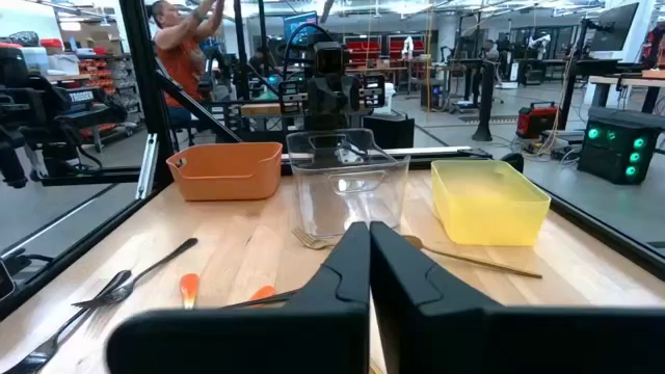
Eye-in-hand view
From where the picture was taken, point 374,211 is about 50 cm away.
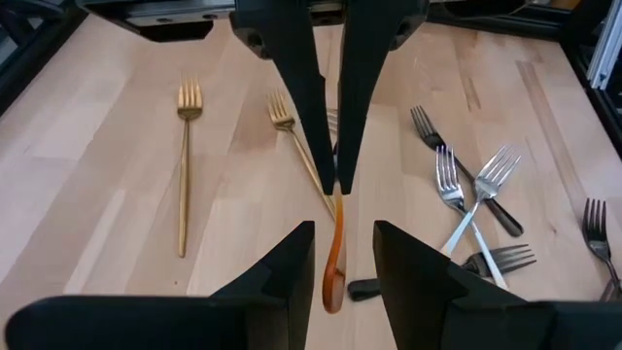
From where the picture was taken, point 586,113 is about 42 cm away.
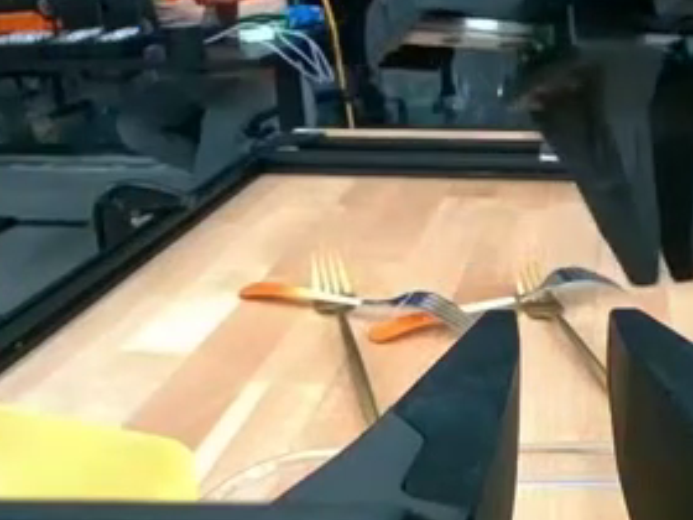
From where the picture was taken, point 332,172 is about 81 cm away.
